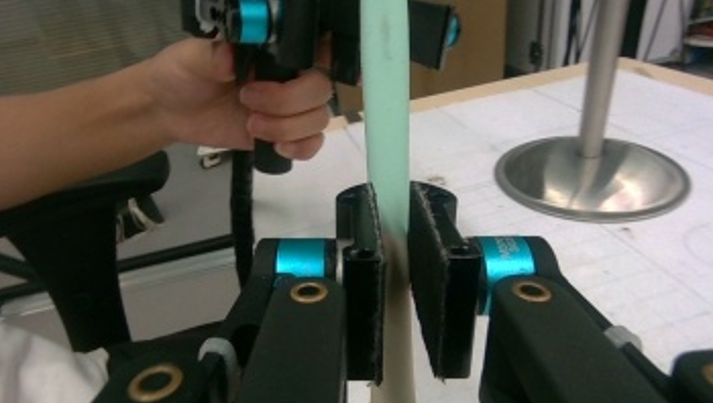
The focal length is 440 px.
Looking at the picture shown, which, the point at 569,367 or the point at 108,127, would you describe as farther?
the point at 108,127

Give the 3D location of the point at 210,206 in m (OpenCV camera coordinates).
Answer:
(-0.598, 0.021, 1.799)

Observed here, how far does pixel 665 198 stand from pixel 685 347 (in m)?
0.14

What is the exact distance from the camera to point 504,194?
0.38 m

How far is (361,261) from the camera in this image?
0.07 metres

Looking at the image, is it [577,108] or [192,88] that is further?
[577,108]

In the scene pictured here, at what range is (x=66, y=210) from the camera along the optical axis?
0.40 meters

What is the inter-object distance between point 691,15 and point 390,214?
3348 mm

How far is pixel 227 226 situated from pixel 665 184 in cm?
148.8

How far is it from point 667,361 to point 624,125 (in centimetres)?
30.9

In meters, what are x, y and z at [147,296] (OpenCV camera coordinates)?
(-0.651, 0.295, 1.352)

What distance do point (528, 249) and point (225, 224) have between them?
5.487ft

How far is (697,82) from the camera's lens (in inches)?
22.03

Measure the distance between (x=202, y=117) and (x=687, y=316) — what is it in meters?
0.32

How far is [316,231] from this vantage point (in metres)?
0.36

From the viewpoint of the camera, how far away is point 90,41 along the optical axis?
2.04 m

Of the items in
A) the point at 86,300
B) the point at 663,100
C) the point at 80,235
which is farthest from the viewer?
the point at 663,100

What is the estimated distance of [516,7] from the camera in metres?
2.21

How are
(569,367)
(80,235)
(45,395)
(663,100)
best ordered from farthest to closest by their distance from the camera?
(663,100) → (80,235) → (45,395) → (569,367)

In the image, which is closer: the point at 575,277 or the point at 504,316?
the point at 504,316

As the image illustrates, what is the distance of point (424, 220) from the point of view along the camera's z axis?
8.7 cm

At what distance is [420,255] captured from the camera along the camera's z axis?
0.09 metres

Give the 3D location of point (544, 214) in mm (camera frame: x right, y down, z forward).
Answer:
(145, 10, 343)
